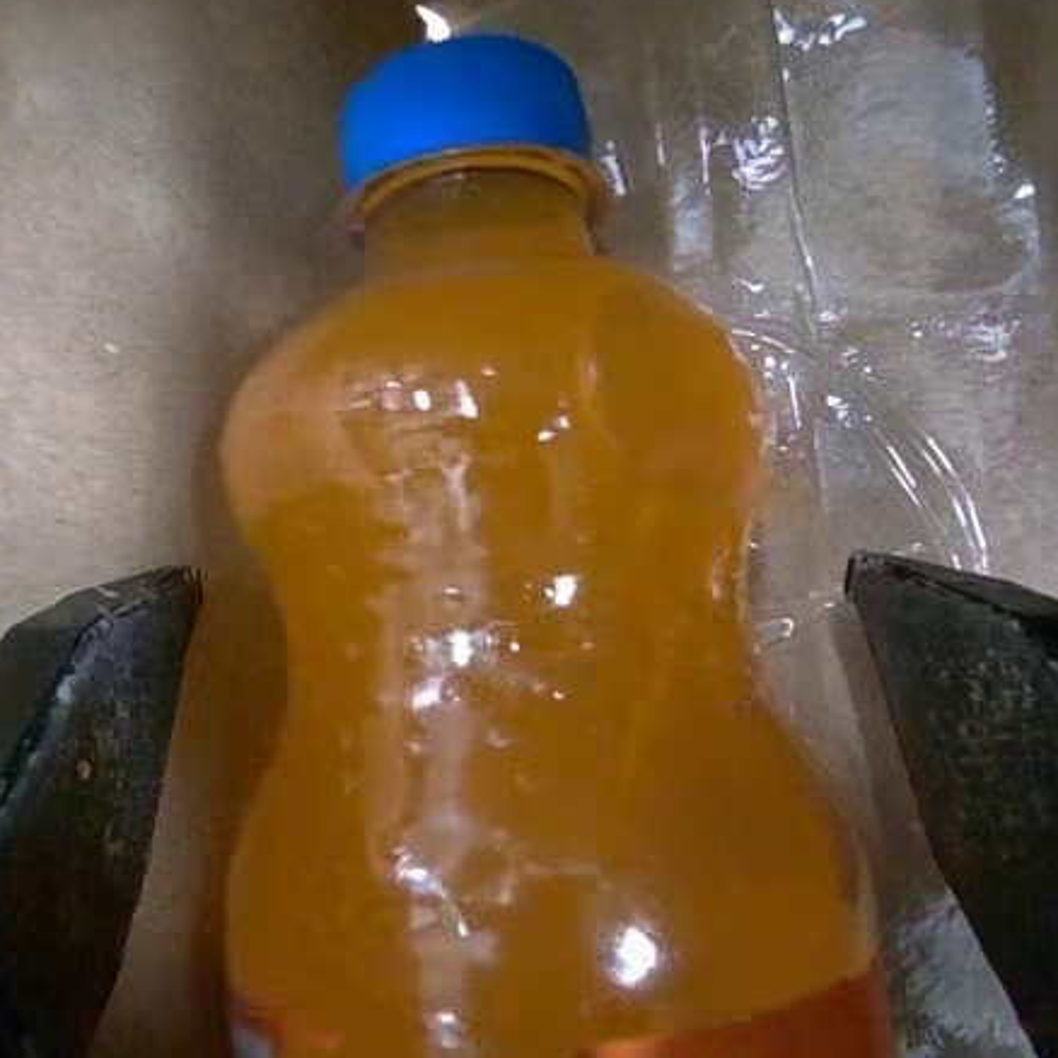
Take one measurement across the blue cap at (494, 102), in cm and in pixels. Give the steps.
Real size ≈ 2.4 cm
Edges: (340, 128), (578, 88)
Size in the image = √((578 - 340)² + (128 - 88)²) = 241 px
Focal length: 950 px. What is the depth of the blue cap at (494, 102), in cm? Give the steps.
Depth = focal length × real size / size in the image = 950 × 2.4 / 241 = 9.5 cm
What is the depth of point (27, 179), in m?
0.104
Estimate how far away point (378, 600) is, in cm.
8.1
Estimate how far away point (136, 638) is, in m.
0.081
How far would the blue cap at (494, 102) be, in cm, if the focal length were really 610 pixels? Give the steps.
Depth = focal length × real size / size in the image = 610 × 2.4 / 241 = 6.1 cm
